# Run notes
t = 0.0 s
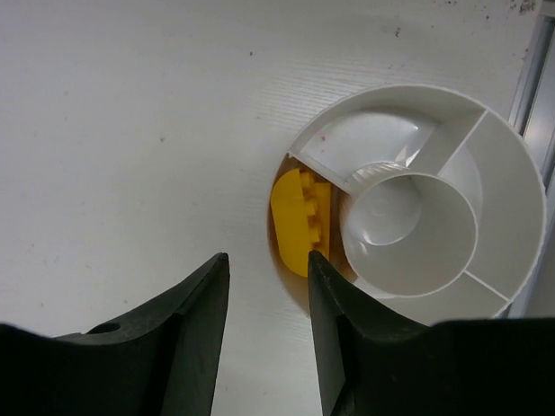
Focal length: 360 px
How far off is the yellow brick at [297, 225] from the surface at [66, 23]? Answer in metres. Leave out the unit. 0.262
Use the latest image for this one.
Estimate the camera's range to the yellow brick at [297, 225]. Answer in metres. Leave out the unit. 0.202
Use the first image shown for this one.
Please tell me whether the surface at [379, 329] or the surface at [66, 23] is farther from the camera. surface at [66, 23]
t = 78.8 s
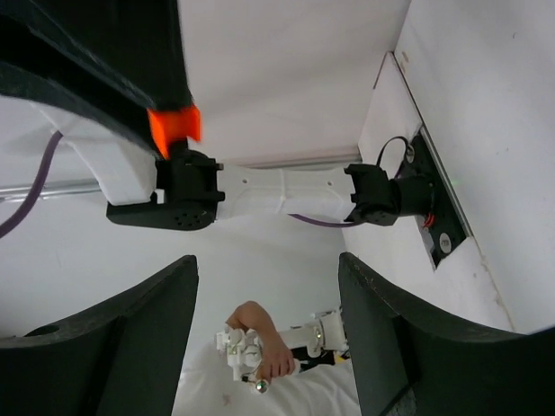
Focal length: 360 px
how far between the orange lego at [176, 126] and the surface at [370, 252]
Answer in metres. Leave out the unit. 0.835
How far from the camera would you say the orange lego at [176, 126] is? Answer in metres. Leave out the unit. 0.129
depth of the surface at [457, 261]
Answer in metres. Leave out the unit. 0.504
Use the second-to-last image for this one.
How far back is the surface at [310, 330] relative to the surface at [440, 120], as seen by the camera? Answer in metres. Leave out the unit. 0.073
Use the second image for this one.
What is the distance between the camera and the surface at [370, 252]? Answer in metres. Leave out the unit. 0.905
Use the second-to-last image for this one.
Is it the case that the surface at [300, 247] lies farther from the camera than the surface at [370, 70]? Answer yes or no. no
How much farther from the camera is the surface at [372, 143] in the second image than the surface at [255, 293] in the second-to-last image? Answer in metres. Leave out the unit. 0.503
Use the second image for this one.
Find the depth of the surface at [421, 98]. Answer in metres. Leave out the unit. 0.572
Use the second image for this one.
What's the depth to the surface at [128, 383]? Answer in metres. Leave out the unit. 0.080
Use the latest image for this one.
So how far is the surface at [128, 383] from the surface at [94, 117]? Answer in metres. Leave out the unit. 0.115
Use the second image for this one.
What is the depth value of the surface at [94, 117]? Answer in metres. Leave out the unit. 0.152
